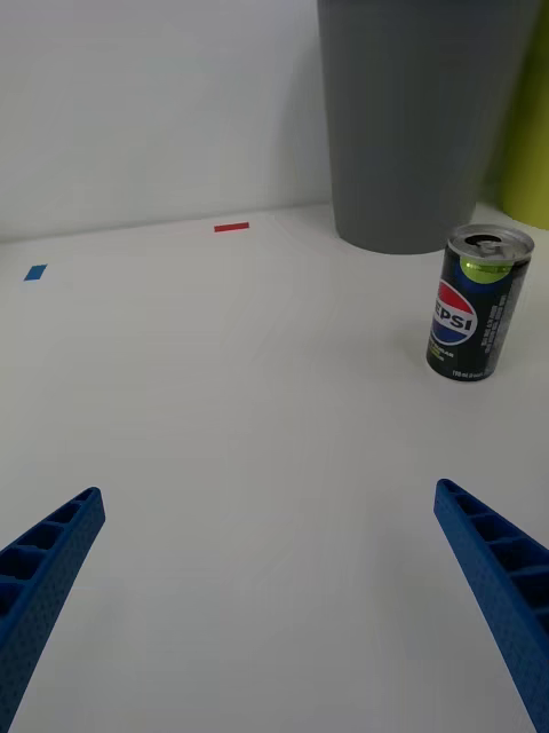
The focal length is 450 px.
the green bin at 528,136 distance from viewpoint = 48.8 cm
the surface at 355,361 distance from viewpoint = 36.6 cm
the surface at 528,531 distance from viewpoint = 23.6 cm
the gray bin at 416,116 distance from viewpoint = 40.2 cm
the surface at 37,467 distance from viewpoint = 30.0 cm
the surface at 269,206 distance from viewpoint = 62.9 cm
